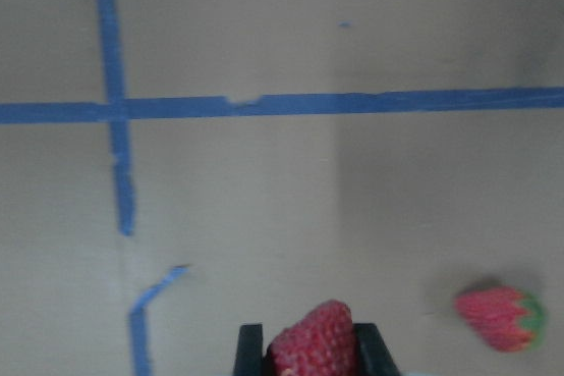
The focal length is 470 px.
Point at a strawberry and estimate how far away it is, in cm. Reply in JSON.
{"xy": [313, 355], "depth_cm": 13.2}
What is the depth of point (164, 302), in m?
0.245
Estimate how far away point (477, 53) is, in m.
0.222
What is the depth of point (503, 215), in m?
0.235
